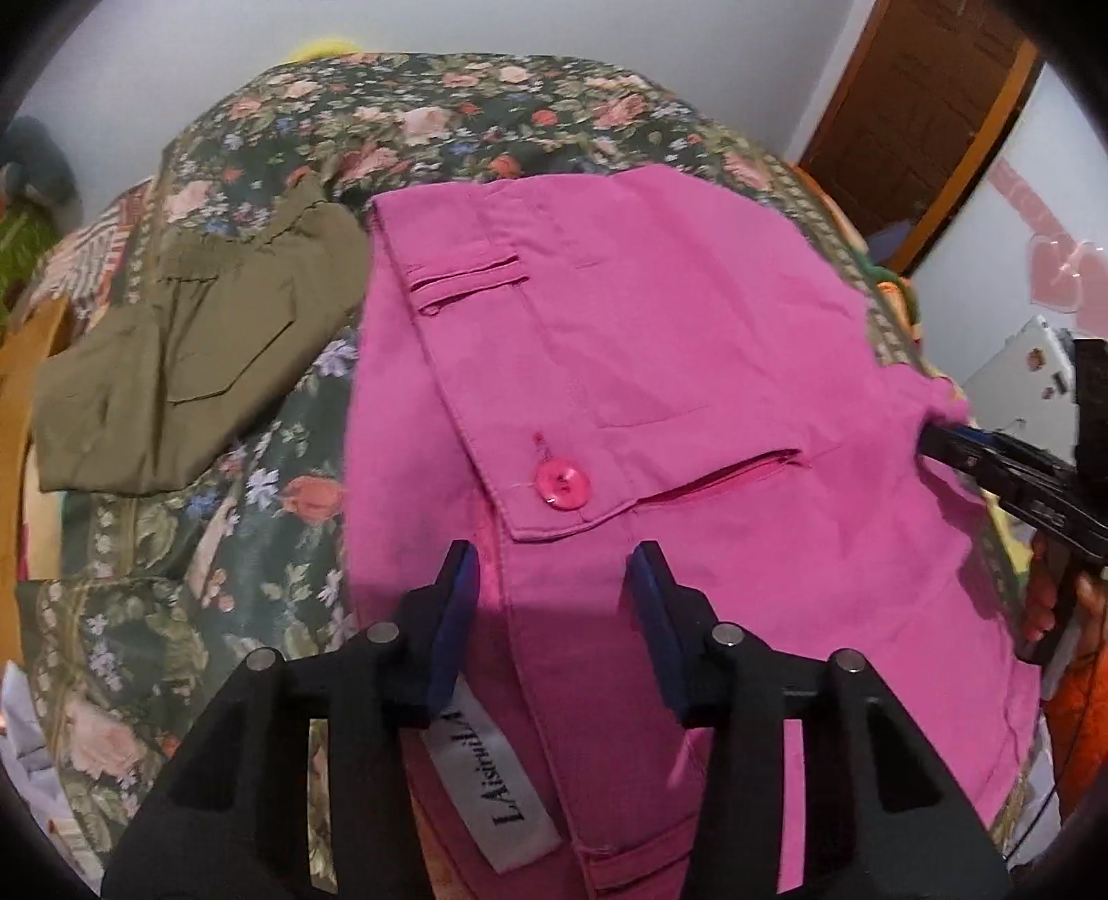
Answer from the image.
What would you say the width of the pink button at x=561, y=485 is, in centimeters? Close to 1.8 cm.
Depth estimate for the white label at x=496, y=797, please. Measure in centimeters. Depth: 7.2 cm.
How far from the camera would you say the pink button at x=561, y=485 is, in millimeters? Around 122 mm.
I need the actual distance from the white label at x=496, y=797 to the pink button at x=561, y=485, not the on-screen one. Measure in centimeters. The distance is about 8.7 cm.
